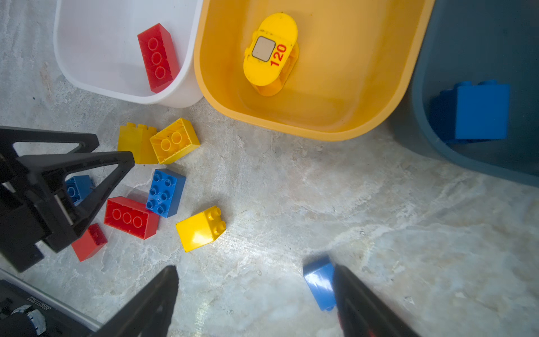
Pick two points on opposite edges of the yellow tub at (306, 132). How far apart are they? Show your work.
Physical size ≈ 16.0 cm
Opposite edges: (194, 70), (413, 70)
Size in pixels = 413 - 194 = 219 px
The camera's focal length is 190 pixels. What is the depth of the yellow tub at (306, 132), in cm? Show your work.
Distance = focal length × physical size / size in pixels = 190 × 16.0 / 219 = 13.9 cm
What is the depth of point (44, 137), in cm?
17.5
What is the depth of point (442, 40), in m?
0.17
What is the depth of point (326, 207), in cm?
20.3
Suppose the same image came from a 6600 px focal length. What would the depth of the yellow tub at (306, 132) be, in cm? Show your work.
Distance = focal length × physical size / size in pixels = 6600 × 16.0 / 219 = 482.2 cm
